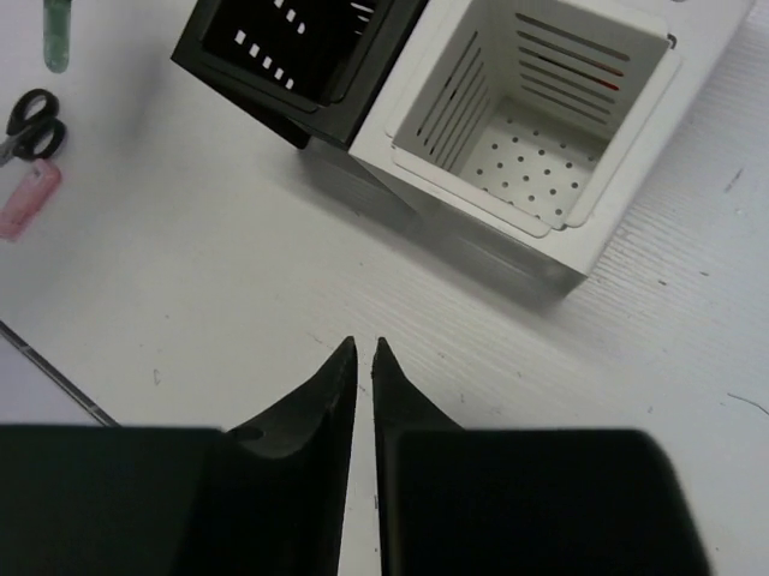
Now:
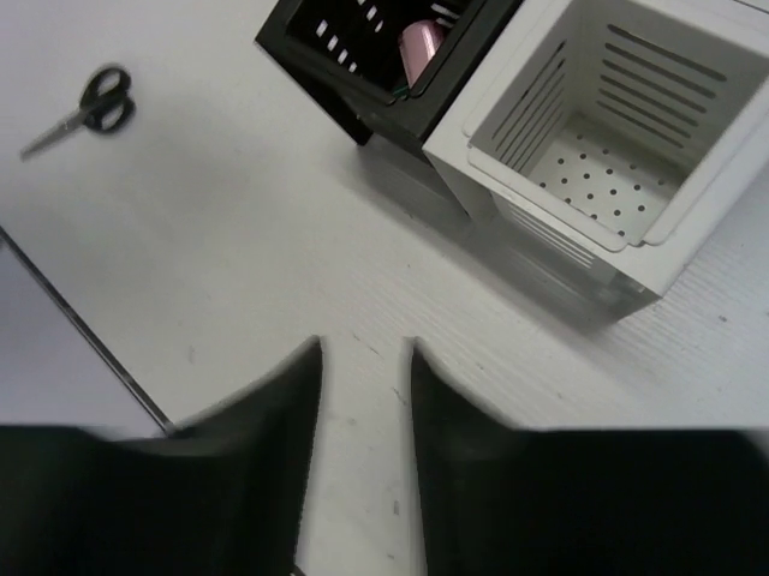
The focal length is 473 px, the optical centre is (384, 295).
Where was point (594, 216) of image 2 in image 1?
[530, 199]
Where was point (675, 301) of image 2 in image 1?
[617, 271]
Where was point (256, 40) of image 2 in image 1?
[172, 58]
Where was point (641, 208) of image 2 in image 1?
[574, 185]
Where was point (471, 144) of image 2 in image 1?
[395, 145]
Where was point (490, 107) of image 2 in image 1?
[409, 106]
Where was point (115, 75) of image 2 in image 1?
[41, 98]
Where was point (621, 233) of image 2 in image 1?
[559, 212]
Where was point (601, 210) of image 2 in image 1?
[537, 191]
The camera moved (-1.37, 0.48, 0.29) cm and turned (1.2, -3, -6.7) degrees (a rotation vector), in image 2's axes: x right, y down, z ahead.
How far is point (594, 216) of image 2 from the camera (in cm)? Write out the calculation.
Match in image 1: (530, 199)
Lens distortion: small
With the camera's turn undone = (530, 199) rotated by (-1.2, 3, 6.7) degrees = (567, 227)
Parallax in x = 567 − 594 = -27 px
Pixels from centre = 567 − 384 = 183 px
Depth = (focal length × move right − pixels from centre × move ahead) / parallax = (473 × (-1.37) − 183 × 0.29) / (-27) = (-648.01 − 53.07) / (-27) = -701.08 / (-27) = 26.0 cm
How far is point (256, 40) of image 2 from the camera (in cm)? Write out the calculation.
Match in image 1: (172, 58)
Lens distortion: small
With the camera's turn undone = (172, 58) rotated by (-1.2, 3, 6.7) degrees = (230, 54)
Parallax in x = 230 − 256 = -26 px
Pixels from centre = 230 − 384 = -154 px
Depth = (focal length × move right − pixels from centre × move ahead) / parallax = (473 × (-1.37) − (-154) × 0.29) / (-26) = (-648.01 − (-44.66)) / (-26) = -603.35 / (-26) = 23.2 cm
